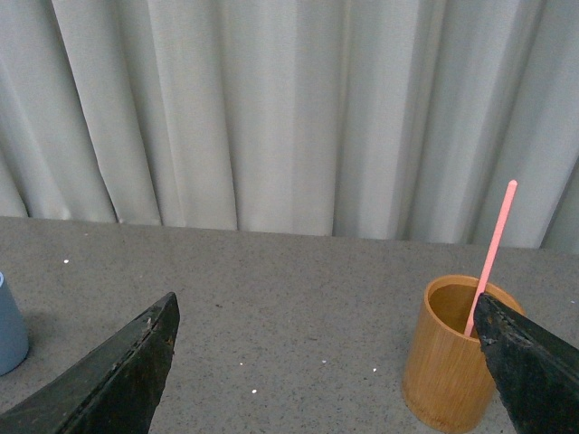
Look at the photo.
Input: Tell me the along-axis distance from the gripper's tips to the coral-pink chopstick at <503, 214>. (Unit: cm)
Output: 20.6 cm
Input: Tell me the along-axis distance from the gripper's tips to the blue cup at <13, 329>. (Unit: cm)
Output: 20.3 cm
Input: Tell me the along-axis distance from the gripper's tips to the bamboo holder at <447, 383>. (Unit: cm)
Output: 12.1 cm
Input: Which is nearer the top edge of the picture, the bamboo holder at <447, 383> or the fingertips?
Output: The fingertips
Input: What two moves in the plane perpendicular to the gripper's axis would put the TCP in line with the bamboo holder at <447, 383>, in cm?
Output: Right by 12.7 cm, then down by 20.6 cm
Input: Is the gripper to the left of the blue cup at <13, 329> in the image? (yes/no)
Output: No
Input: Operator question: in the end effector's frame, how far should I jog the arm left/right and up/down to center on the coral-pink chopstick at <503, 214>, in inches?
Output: Right by 7.2 in, then down by 3.4 in
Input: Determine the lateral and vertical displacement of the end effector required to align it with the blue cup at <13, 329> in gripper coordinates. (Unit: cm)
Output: Left by 31.4 cm, then down by 23.0 cm
